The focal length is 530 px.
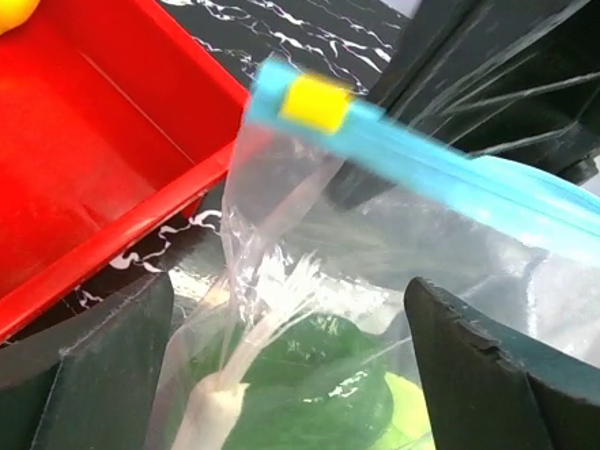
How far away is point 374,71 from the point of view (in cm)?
55.4

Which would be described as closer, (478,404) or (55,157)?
(478,404)

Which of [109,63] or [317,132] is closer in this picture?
[317,132]

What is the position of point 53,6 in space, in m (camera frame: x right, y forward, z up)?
(-0.179, 0.382, 0.159)

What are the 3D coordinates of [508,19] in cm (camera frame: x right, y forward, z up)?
(4.6, 11.7, 4.5)

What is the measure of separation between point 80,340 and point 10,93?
31.9cm

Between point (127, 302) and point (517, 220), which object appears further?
point (517, 220)

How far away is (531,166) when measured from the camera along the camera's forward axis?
0.172 m

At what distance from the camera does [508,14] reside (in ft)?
0.383

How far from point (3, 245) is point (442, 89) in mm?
275

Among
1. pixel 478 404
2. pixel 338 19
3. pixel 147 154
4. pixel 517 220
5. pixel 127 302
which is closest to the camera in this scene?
pixel 478 404

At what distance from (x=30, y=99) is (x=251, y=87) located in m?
0.178

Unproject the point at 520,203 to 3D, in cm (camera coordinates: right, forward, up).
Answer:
(5.9, 14.2, 0.6)

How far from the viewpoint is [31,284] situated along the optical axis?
230 mm

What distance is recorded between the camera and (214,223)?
1.249ft

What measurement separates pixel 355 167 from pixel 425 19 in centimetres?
4.0

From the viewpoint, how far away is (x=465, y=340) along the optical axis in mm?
107

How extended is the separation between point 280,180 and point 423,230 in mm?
44

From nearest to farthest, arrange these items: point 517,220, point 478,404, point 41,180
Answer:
point 478,404, point 517,220, point 41,180

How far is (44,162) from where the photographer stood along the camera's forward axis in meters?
0.340

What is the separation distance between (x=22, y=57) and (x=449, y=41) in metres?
0.343

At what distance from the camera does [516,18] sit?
11.6 centimetres

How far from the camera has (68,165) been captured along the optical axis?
0.346 meters
